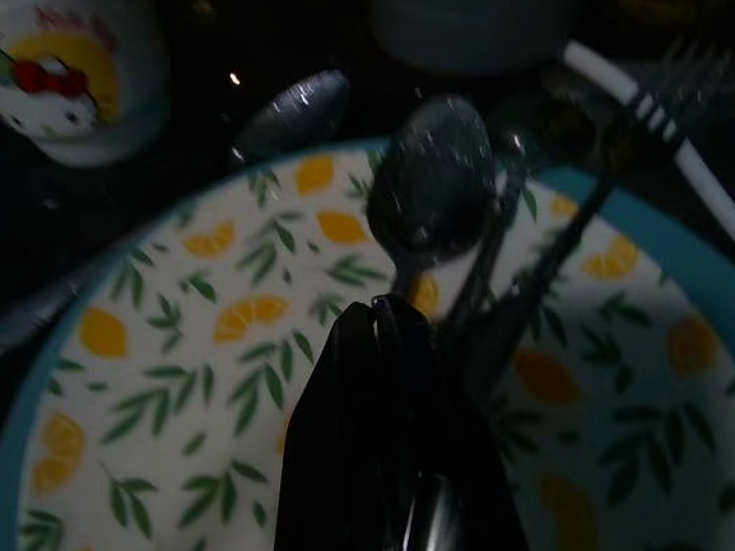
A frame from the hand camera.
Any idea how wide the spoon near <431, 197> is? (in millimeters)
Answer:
42 millimeters
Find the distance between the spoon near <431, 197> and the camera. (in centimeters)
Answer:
17.3 centimeters
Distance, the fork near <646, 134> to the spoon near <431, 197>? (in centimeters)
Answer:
8.1 centimeters
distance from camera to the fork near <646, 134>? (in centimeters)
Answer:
17.9 centimeters
